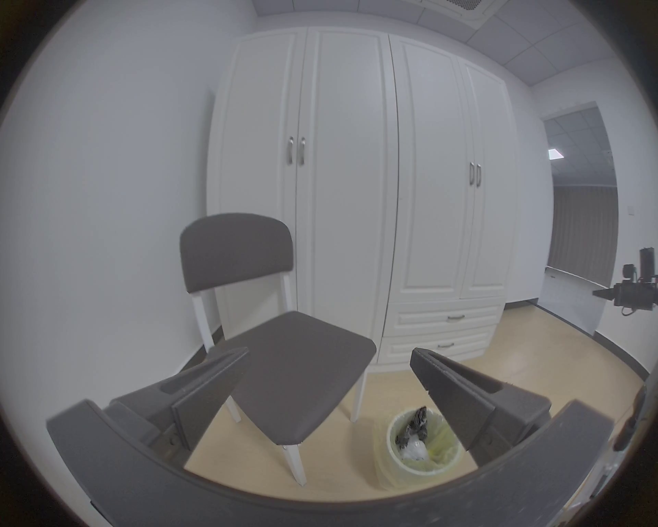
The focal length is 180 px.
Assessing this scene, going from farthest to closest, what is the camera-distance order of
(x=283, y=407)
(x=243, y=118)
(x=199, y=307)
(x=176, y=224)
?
(x=176, y=224), (x=243, y=118), (x=199, y=307), (x=283, y=407)

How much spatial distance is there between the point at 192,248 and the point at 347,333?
510 millimetres

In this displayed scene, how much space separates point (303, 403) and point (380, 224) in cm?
63.3

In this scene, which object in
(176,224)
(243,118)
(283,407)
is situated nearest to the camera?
(283,407)

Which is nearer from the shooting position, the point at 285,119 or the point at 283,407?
the point at 283,407

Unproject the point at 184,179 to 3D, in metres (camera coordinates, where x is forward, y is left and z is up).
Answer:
(0.702, 0.740, 0.435)

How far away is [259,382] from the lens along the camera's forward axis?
34.0cm

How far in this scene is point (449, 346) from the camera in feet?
2.726

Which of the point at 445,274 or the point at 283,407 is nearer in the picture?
the point at 283,407

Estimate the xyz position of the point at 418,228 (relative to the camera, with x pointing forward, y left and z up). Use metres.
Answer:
(0.683, -0.373, 0.150)

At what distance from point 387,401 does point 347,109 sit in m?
1.282

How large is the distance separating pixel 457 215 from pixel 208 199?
108.4cm

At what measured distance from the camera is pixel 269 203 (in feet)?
2.140

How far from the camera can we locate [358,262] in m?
0.715

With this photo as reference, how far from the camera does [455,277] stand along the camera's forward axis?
0.737 meters

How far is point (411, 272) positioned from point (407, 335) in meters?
0.331

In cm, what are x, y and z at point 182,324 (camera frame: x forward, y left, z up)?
(73.1, 75.4, -30.8)

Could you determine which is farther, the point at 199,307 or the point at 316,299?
the point at 316,299

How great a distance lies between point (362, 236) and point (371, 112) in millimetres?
513

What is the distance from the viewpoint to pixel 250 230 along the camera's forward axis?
526mm

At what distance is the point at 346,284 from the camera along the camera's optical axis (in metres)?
0.737

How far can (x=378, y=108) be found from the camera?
56.1 cm

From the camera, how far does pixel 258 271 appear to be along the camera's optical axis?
55.5cm
